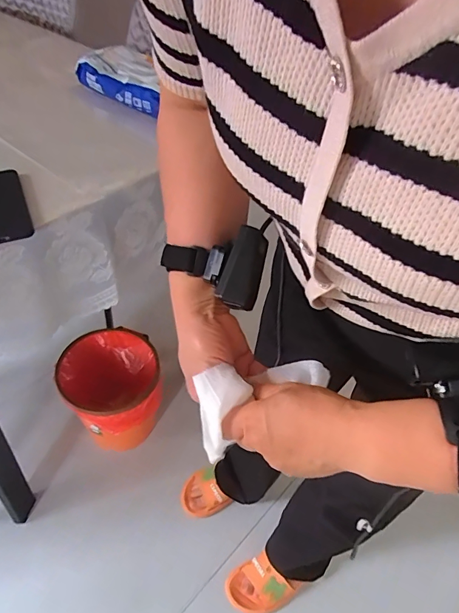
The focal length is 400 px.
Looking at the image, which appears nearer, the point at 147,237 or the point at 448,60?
the point at 448,60

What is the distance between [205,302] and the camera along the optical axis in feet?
1.25

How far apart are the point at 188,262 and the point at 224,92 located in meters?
0.18

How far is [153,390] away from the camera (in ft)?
3.04

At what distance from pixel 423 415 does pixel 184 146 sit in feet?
0.96

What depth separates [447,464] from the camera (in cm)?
25.1

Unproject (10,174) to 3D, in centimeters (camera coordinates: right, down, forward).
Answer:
(-30.9, -18.4, 55.5)

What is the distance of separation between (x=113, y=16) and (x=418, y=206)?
1.41m

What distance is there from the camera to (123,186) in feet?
1.93

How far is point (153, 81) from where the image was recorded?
741mm

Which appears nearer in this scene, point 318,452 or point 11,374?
point 318,452

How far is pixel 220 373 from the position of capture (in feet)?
1.15

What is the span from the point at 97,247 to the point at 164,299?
711 mm

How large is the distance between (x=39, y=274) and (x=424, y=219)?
0.50 m

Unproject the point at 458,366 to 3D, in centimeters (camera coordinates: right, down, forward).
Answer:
(15.6, 4.3, 28.4)

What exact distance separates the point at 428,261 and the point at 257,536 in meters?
0.99

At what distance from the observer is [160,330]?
1.29 m

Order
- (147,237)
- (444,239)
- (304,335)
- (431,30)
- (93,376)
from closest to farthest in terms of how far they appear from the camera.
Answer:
1. (431,30)
2. (444,239)
3. (304,335)
4. (147,237)
5. (93,376)

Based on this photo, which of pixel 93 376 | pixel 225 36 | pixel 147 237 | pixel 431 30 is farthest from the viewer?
pixel 93 376

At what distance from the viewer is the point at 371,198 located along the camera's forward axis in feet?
0.61

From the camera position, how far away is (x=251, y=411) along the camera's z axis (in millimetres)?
330

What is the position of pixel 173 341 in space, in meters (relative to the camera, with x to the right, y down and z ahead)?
(-0.189, 0.119, 1.317)

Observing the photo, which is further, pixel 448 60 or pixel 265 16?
pixel 265 16
